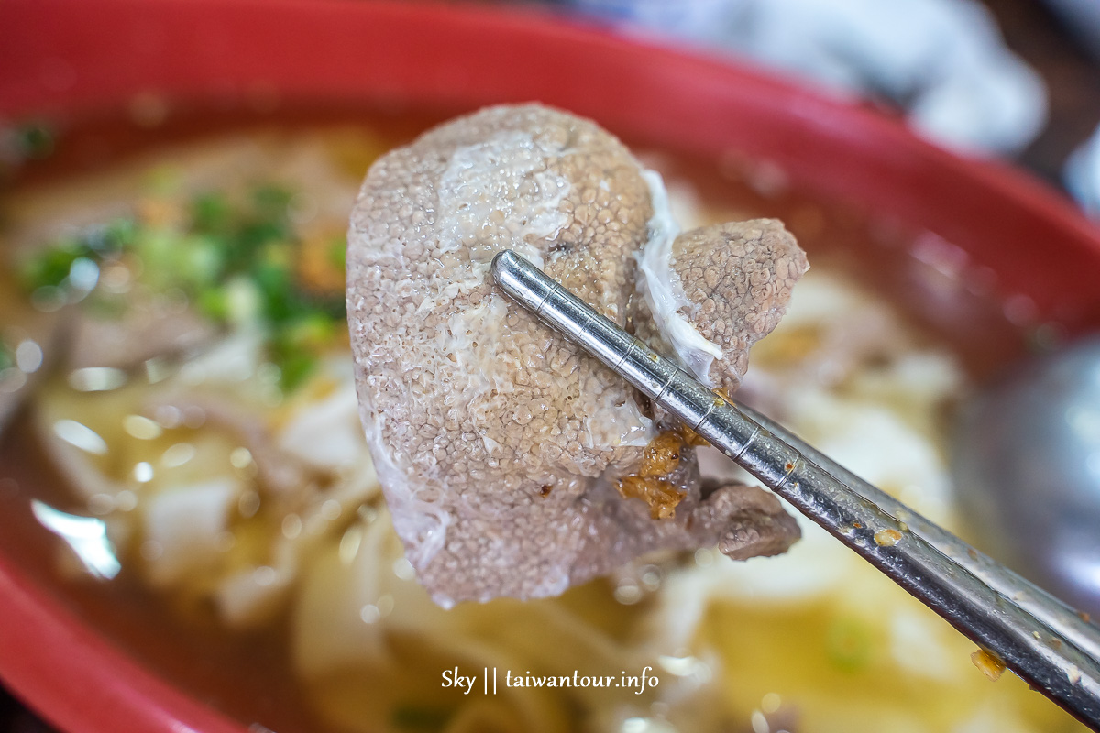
If I'm looking through this camera, how far away is the meat slice in broth near <515, 386>, in millimeters? Answer: approx. 88 millimetres
width of the meat slice in broth near <515, 386>, in millimeters? Answer: approx. 50 millimetres
